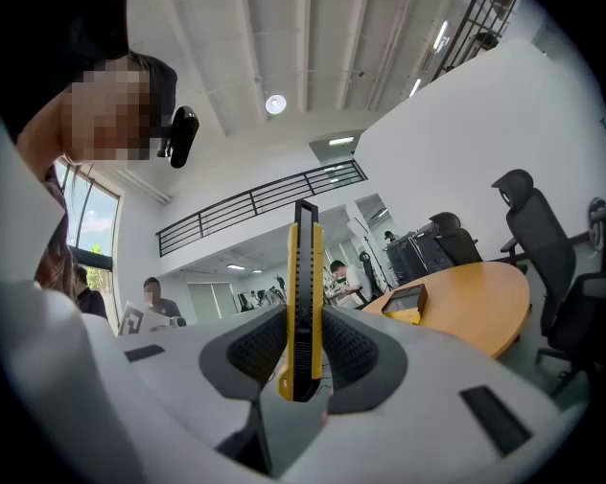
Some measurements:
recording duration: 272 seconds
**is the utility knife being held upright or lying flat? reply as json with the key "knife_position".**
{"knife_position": "upright"}

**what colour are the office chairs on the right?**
the office chairs on the right are black.

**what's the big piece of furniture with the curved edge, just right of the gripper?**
it's a table with a wooden-looking top.

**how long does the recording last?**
the recording lasts 272 seconds.

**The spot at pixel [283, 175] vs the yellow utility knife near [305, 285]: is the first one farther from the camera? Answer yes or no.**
yes

